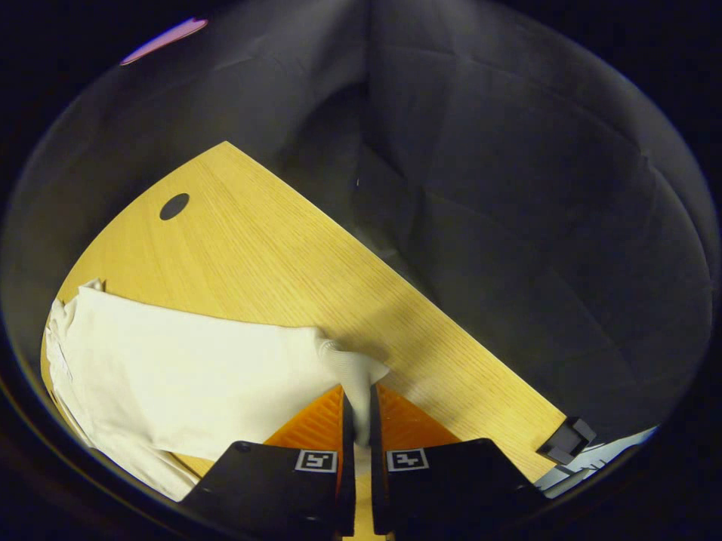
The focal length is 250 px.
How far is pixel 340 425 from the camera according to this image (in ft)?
0.294

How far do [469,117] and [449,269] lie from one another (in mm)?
443

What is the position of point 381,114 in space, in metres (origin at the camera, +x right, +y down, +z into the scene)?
(0.044, -0.394, 0.433)

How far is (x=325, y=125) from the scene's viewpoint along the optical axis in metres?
0.471

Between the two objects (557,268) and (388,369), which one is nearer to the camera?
(388,369)

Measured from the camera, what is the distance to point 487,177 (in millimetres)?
352

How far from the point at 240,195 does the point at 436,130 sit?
14.12 inches

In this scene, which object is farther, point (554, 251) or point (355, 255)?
point (554, 251)

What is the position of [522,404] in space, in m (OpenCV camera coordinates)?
(0.132, 0.122, 0.136)

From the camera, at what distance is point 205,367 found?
0.160 metres

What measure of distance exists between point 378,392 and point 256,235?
0.202 m

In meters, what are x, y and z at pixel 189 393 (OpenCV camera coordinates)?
(-0.149, 0.120, 0.145)

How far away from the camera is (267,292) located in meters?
0.200

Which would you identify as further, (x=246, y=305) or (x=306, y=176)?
(x=306, y=176)

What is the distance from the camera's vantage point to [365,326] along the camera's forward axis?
0.589ft

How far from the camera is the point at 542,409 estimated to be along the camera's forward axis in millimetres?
130

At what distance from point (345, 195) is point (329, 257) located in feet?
1.960

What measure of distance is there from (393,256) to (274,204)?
63.3cm

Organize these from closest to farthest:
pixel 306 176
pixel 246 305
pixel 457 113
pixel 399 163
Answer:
pixel 246 305, pixel 457 113, pixel 399 163, pixel 306 176

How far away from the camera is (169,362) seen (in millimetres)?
158

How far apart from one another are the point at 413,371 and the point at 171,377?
214 millimetres

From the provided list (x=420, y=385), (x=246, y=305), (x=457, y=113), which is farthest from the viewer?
(x=457, y=113)

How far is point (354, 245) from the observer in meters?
0.216
